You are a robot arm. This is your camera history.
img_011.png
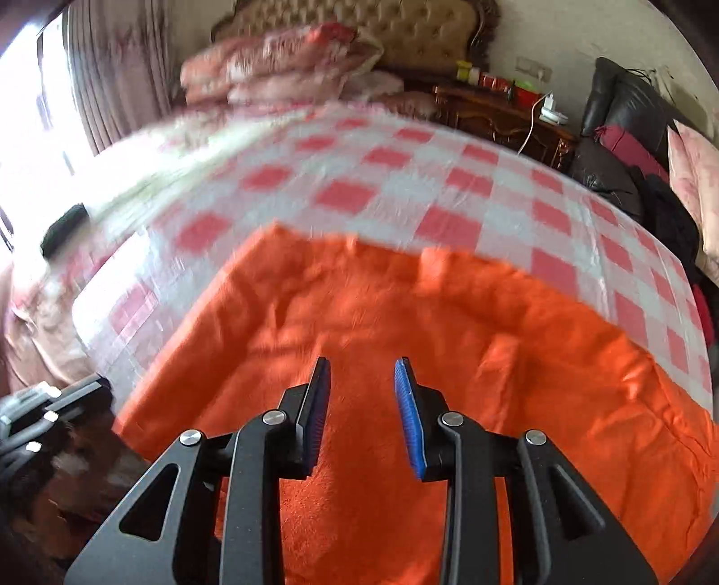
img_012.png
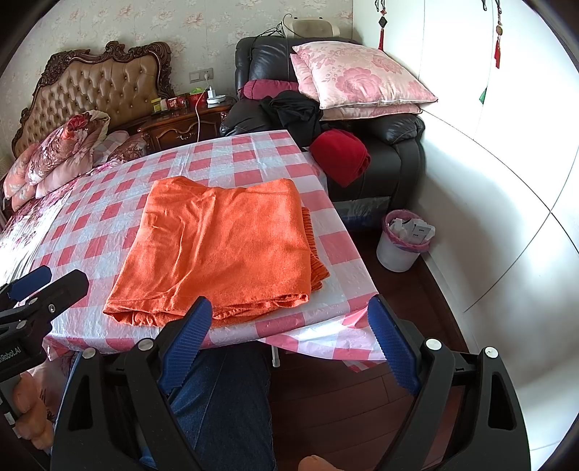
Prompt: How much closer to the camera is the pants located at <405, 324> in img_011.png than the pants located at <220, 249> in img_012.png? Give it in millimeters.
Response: 122mm.

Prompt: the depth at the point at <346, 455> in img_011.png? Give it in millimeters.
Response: 131mm.

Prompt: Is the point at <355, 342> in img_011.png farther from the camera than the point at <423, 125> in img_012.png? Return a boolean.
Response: False

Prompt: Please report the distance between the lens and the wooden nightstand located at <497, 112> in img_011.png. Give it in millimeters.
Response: 756mm.

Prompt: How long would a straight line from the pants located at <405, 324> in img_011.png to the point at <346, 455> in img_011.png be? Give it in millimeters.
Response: 86mm.

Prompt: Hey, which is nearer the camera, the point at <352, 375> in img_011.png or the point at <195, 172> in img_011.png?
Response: The point at <352, 375> in img_011.png.

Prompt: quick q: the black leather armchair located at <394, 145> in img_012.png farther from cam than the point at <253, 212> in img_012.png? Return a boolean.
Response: True

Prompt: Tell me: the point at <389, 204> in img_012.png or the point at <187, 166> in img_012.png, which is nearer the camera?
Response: The point at <187, 166> in img_012.png.

